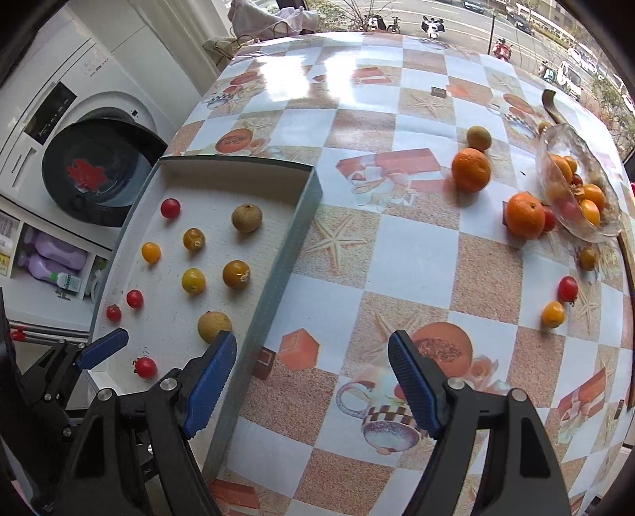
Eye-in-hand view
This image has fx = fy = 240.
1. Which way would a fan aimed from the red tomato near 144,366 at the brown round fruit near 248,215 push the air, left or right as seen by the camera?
right
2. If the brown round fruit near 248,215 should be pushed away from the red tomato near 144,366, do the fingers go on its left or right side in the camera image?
left
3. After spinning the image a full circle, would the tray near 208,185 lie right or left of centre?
left
